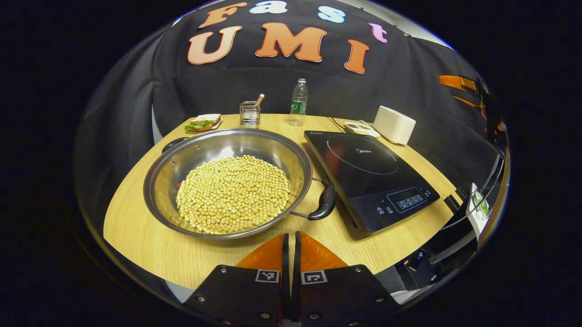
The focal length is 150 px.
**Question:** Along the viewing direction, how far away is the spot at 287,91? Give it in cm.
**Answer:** Estimated at 72.5 centimeters.

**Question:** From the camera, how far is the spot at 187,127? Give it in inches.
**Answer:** Approximately 16.8 inches.

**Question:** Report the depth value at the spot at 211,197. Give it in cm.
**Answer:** Looks like 23.0 centimeters.

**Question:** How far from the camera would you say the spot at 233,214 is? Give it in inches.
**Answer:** Maybe 8.4 inches.

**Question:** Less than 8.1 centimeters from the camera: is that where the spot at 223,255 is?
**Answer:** no

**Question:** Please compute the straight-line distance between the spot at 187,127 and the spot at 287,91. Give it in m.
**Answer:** It comes to 0.571 meters.

